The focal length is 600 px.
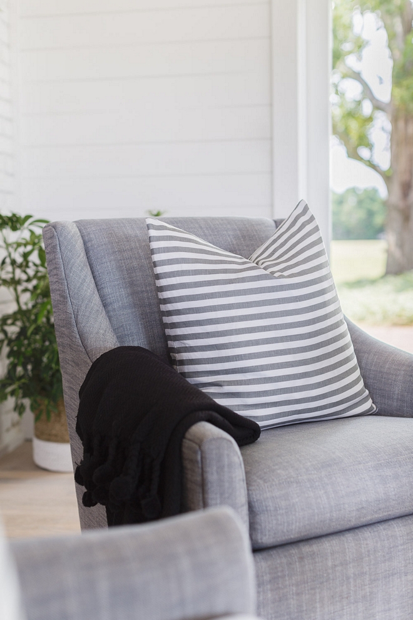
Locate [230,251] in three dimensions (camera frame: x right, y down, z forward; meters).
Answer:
(0.06, -0.15, 1.55)

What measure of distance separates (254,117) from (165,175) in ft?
1.46

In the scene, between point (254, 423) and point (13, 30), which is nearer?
point (254, 423)

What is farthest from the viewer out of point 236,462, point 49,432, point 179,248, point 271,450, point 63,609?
point 49,432

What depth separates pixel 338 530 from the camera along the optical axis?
1003 mm

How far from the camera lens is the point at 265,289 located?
1.24 metres

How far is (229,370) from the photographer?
1.18 meters

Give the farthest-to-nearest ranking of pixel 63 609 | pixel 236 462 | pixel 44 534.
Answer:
pixel 44 534
pixel 236 462
pixel 63 609

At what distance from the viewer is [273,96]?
2480 mm

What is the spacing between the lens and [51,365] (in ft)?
7.42

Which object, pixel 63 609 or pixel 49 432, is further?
pixel 49 432

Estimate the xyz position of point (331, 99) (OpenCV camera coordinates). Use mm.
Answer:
(539, -903, 2574)

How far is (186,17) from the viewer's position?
8.19ft

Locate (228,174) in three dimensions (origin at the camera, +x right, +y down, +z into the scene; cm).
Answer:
(9, -58, 256)

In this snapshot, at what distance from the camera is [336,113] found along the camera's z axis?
8.43 ft

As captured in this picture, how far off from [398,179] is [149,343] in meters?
1.57

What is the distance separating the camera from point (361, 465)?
39.8 inches

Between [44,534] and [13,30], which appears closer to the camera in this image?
[44,534]

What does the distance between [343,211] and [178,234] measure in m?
1.45

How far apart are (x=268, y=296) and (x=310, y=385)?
0.20 m

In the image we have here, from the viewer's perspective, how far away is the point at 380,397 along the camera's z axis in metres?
1.36

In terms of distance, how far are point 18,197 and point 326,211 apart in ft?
4.47

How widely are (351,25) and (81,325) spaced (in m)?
1.96
